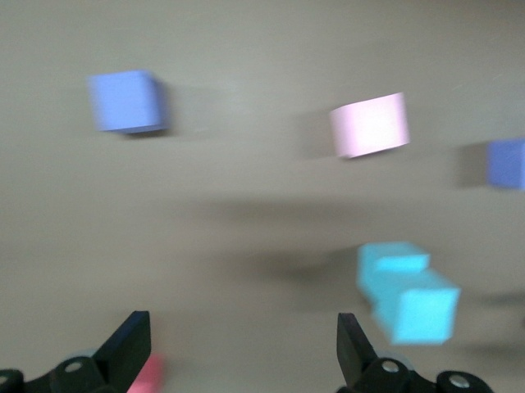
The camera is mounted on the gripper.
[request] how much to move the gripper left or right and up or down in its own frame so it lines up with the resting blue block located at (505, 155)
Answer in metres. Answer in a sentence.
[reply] The sideways and vertical offset from the gripper's axis to the resting blue block located at (505, 155) is 0.317 metres right and 0.098 metres up.
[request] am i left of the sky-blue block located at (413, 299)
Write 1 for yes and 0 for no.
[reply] 1
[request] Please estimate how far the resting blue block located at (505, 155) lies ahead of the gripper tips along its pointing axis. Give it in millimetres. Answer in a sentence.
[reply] The forward distance from the fingertips along the gripper's pointing direction to the resting blue block located at (505, 155) is 248 millimetres.
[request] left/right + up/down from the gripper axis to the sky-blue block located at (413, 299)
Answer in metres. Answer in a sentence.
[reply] The sideways and vertical offset from the gripper's axis to the sky-blue block located at (413, 299) is 0.164 metres right and 0.055 metres down.
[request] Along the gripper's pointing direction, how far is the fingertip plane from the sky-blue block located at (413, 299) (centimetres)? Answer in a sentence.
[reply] The axial distance from the jaws to the sky-blue block located at (413, 299) is 16.0 centimetres.
